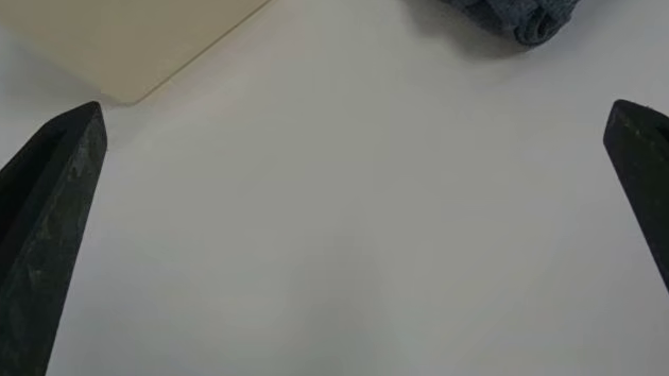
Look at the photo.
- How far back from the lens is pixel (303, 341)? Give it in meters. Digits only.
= 0.300
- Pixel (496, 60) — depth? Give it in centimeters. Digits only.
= 30.9
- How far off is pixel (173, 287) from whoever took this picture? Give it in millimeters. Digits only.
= 323
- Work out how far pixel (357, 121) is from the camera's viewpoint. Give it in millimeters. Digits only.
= 319
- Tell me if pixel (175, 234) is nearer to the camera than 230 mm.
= No.
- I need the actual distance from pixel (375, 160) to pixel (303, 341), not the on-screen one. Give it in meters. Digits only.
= 0.085
